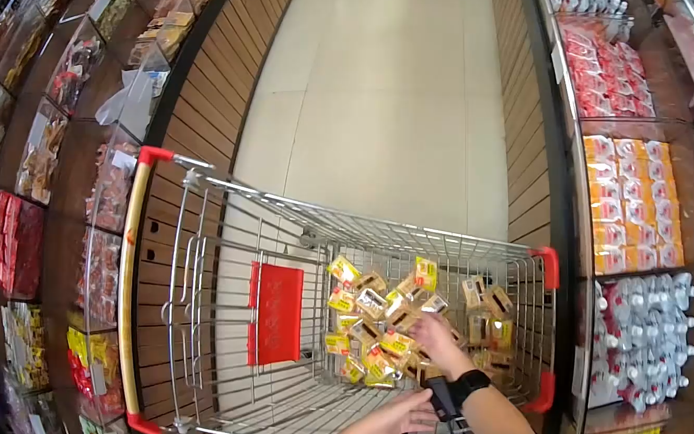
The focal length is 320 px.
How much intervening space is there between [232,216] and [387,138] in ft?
2.679

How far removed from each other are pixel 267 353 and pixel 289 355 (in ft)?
0.228

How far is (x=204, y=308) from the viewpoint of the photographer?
1294mm

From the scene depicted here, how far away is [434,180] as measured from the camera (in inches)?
52.80

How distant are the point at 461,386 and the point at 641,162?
0.577 metres

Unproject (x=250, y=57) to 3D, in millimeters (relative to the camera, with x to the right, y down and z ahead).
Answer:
(-539, -781, 1454)

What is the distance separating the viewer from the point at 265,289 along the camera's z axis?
0.655 m

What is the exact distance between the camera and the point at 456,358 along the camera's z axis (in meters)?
0.454

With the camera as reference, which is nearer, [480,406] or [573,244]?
[480,406]

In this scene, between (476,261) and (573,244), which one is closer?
(573,244)

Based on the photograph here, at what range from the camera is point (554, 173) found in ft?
2.142

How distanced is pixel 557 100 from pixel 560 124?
63mm

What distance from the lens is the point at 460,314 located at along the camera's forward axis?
77.8 cm

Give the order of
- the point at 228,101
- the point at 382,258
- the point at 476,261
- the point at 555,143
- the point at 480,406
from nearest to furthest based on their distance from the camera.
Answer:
the point at 480,406 → the point at 555,143 → the point at 476,261 → the point at 382,258 → the point at 228,101

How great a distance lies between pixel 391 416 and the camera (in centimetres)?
36.6

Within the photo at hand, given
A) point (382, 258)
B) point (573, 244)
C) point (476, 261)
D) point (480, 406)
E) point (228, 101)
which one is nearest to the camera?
point (480, 406)

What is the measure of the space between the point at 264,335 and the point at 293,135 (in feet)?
3.501

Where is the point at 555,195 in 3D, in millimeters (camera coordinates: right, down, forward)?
(495, -45, 653)

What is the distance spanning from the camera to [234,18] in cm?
125.7

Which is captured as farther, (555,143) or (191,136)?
(191,136)

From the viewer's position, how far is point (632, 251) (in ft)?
1.414

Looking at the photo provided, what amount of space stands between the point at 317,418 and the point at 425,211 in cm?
94.4

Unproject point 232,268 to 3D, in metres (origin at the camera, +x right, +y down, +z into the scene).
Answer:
(-0.532, 0.239, 1.401)
